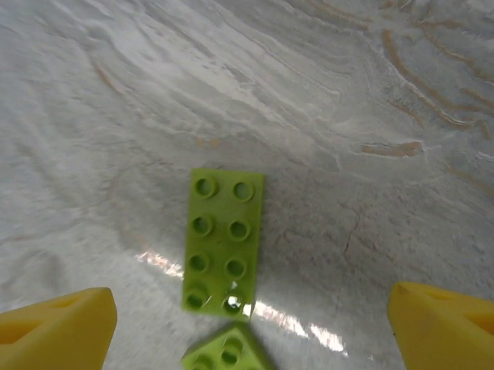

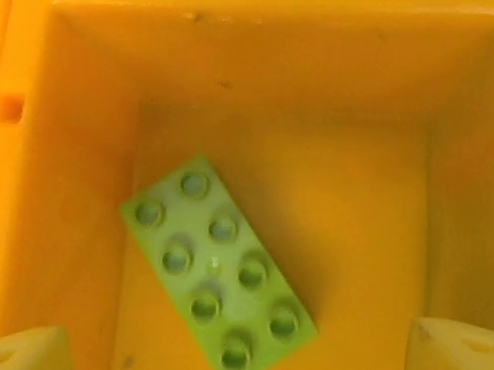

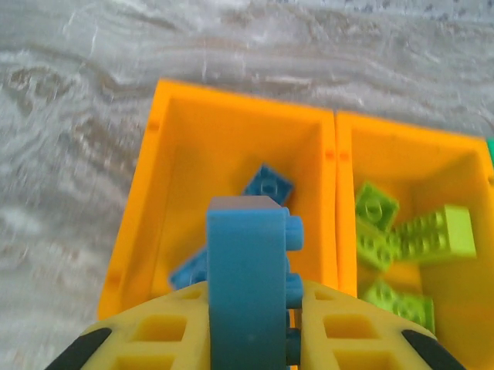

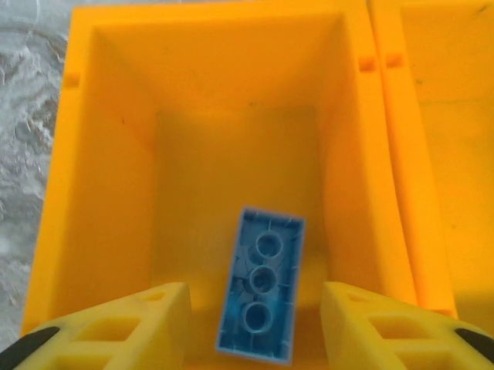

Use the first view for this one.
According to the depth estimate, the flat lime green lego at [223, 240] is 129 mm from the camera.
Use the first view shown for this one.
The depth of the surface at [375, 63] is 127 mm.
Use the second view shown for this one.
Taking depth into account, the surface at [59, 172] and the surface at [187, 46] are 44 mm apart.
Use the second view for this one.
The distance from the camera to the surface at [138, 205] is 172 mm.
